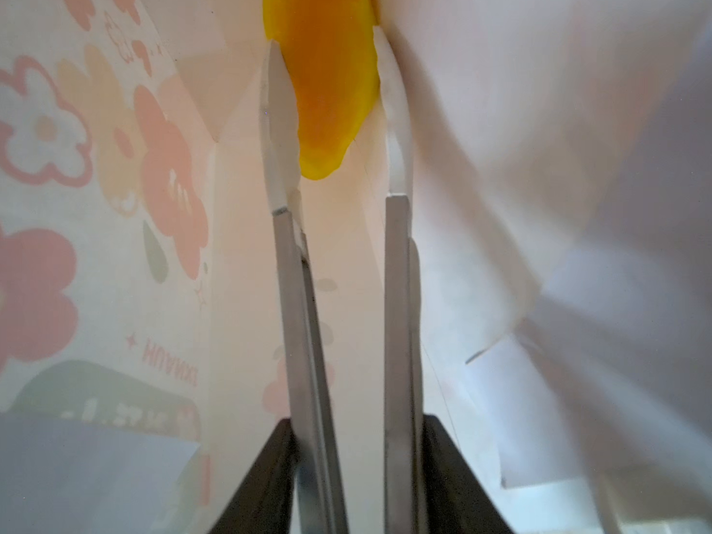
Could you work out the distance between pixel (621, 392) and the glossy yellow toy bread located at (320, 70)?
14.9cm

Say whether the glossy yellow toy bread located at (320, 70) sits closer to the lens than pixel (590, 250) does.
No

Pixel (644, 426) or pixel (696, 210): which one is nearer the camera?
Pixel (696, 210)

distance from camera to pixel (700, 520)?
7.6cm

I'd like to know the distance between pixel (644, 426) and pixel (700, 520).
1.9cm

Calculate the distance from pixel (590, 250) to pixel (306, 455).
8.6cm

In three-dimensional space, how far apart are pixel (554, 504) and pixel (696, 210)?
10.3cm

